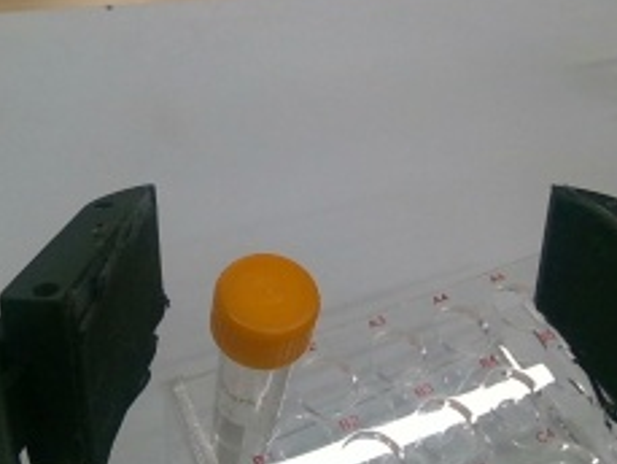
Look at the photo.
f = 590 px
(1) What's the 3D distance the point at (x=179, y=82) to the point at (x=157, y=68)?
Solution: 1.9 cm
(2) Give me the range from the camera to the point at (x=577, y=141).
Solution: 38.9 cm
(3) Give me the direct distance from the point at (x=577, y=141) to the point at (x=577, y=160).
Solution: 2.1 cm
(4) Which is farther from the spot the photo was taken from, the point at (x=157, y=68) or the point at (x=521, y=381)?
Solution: the point at (x=157, y=68)
